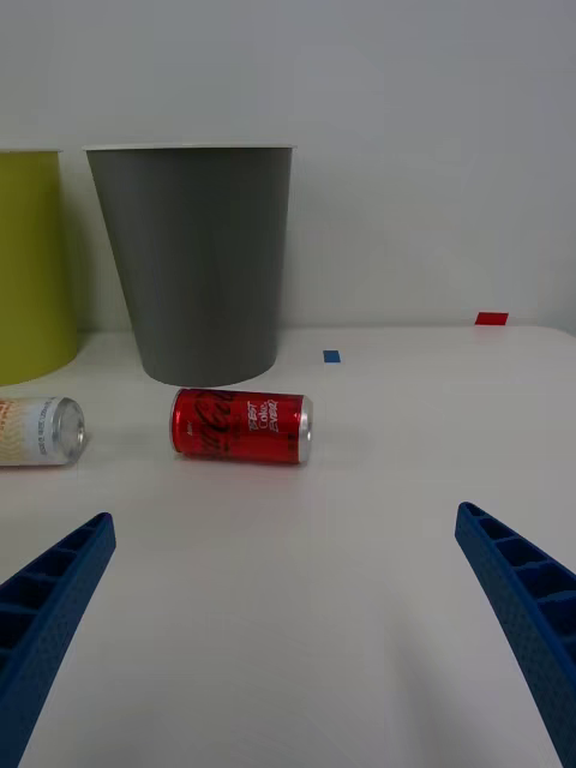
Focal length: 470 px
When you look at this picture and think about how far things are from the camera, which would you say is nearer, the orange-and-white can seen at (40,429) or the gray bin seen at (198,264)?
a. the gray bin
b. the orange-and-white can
b
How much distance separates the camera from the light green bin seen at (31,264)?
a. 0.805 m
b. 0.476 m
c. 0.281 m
b
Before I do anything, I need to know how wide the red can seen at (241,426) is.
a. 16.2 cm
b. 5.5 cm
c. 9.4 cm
b
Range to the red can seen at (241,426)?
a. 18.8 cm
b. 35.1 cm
b
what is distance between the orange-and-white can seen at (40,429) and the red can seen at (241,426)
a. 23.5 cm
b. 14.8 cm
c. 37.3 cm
b
